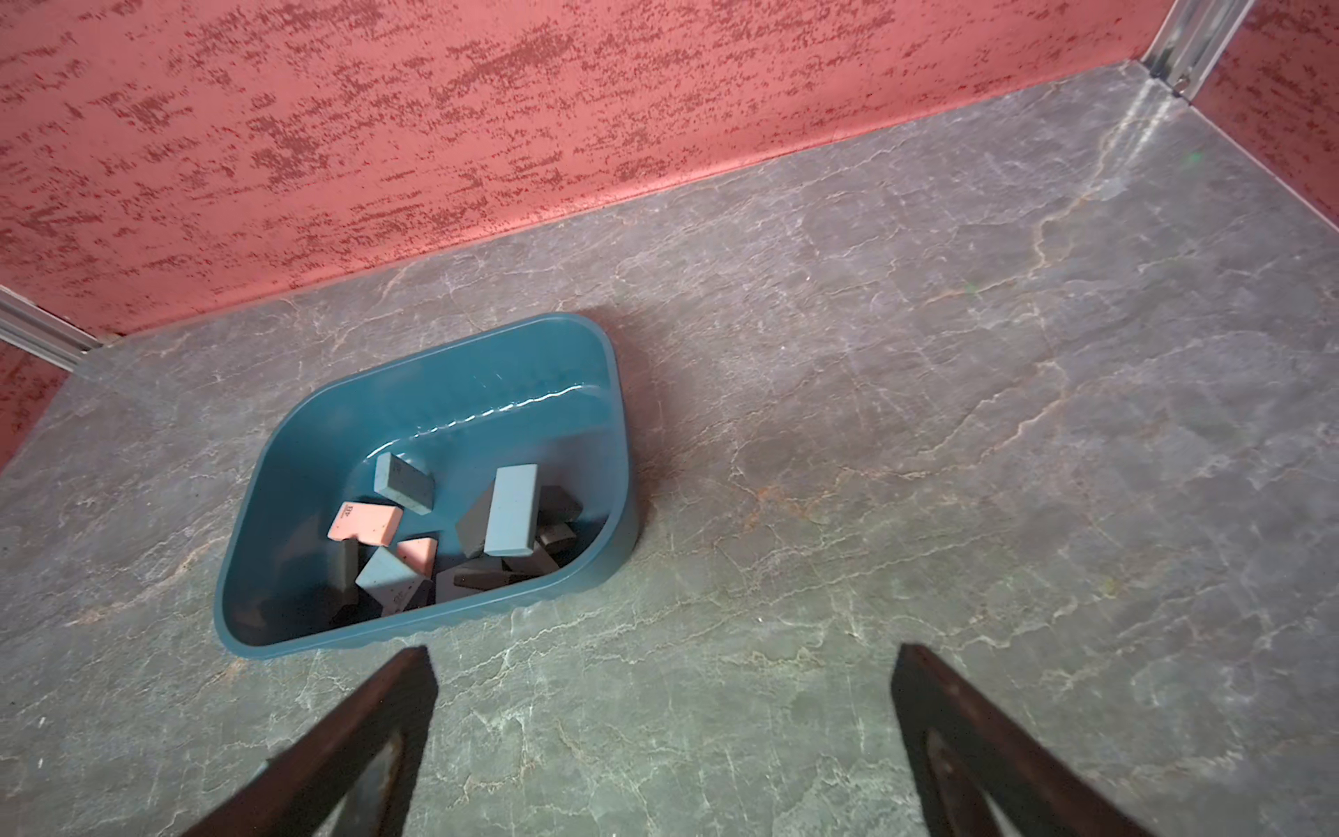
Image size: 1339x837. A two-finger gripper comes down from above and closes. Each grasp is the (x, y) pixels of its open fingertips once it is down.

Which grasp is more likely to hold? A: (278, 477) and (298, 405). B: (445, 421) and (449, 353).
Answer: B

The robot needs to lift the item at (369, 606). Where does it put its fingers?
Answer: [[408, 672], [421, 601]]

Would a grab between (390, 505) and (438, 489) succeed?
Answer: Yes

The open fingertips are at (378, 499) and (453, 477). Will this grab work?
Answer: Yes

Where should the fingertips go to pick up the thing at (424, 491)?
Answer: [[415, 453], [416, 531]]

